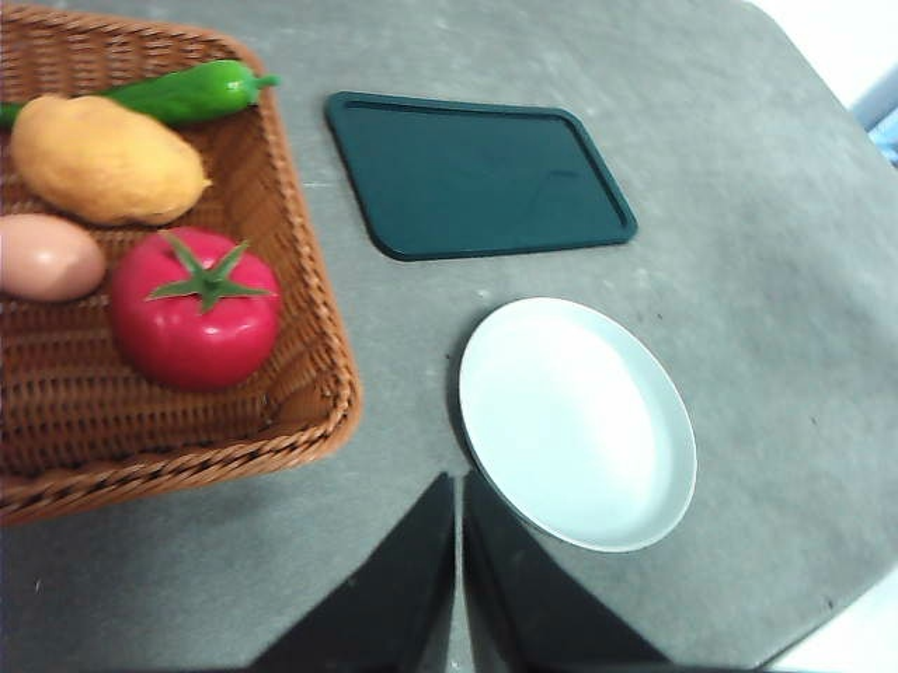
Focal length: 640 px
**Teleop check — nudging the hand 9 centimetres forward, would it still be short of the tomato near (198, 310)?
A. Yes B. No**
A

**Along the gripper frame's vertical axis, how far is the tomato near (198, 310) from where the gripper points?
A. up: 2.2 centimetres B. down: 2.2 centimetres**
B

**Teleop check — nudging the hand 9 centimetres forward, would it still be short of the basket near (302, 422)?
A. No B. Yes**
B

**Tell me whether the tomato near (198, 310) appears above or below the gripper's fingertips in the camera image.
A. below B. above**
B

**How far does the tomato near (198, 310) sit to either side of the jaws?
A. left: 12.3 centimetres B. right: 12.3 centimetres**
A

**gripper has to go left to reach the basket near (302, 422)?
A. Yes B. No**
A

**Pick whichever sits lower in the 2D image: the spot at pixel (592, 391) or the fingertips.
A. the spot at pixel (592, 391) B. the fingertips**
B

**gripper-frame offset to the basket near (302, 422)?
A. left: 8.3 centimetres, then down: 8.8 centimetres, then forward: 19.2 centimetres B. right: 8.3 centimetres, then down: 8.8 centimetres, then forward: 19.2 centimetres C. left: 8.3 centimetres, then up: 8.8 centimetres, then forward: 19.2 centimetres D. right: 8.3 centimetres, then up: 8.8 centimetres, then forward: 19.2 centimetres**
A

